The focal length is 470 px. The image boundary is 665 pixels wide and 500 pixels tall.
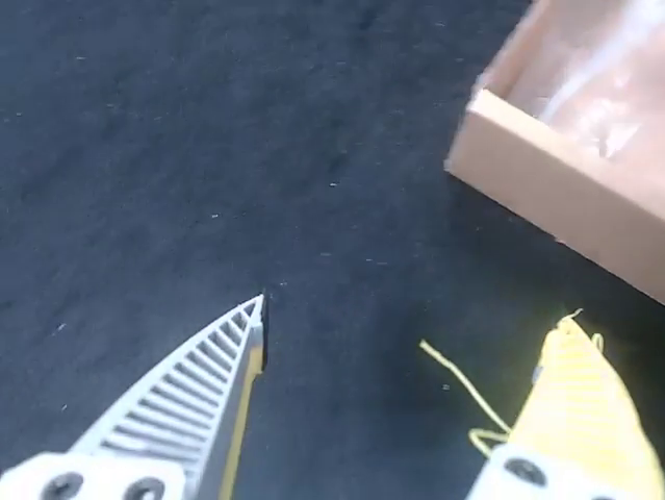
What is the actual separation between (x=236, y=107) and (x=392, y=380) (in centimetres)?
13.8

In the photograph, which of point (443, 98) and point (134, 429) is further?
point (443, 98)

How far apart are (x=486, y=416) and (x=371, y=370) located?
0.043 meters

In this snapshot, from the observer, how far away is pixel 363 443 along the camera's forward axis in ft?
0.567

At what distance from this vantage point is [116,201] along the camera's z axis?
0.691 ft

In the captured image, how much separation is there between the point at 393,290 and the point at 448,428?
0.053m

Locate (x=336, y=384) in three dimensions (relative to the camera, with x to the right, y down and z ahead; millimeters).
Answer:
(2, 51, 179)

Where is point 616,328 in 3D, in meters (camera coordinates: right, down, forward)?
(0.102, 0.028, 0.173)

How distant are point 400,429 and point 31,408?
0.148 metres

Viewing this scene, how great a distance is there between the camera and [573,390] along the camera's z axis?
100mm

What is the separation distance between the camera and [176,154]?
214 mm

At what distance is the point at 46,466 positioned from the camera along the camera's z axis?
0.230 ft

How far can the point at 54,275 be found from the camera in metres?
0.204

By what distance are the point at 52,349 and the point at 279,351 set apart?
96 millimetres

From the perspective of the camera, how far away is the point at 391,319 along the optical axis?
0.183m

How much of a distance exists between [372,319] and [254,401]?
55 millimetres

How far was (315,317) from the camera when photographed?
0.187 m

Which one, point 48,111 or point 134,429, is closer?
point 134,429

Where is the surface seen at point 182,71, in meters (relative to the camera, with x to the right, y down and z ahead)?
(-0.072, -0.086, 0.225)

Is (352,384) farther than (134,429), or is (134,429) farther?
(352,384)

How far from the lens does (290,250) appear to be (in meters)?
0.195
